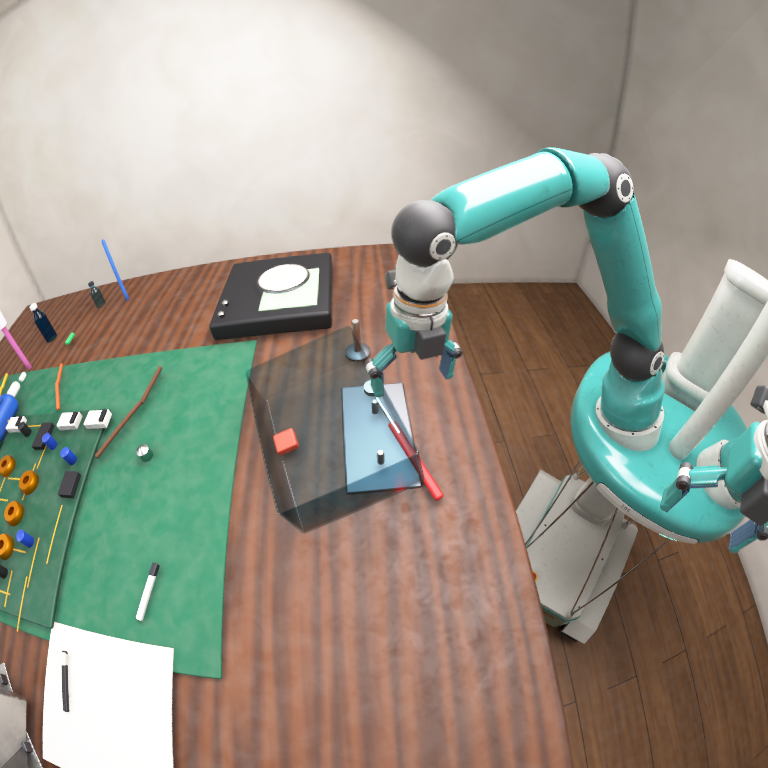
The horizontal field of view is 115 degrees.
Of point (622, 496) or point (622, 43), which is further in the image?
point (622, 43)

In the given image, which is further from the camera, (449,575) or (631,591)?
(631,591)

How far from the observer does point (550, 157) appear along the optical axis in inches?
14.40

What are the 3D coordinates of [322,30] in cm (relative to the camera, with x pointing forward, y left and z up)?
(135.4, 31.4, 180.3)

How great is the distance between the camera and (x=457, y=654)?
1.799 ft

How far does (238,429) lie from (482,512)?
591mm

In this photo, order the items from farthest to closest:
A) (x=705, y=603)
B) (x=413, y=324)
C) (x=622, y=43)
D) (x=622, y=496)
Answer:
(x=622, y=43)
(x=705, y=603)
(x=622, y=496)
(x=413, y=324)

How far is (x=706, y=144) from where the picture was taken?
45.21 inches

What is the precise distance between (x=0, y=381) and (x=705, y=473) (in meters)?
2.01

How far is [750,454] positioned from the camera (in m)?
0.21

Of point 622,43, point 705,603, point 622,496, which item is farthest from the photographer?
point 622,43

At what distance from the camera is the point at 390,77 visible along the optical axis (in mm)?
1592

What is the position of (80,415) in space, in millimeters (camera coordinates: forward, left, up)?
(870, 881, -91)

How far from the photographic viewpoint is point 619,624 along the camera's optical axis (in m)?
1.10

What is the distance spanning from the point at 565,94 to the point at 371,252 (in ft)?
5.44

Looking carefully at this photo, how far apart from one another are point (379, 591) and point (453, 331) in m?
0.76

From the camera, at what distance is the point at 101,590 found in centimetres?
57.9

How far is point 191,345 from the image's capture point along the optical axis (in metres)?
1.11

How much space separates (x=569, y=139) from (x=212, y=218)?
2293mm

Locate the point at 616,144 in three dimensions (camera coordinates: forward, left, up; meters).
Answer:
(1.841, -1.516, 1.561)

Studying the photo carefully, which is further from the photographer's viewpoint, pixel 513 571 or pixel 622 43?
pixel 622 43

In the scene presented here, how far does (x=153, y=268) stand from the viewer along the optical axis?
2245 millimetres

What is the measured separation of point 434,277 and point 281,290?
0.88 m
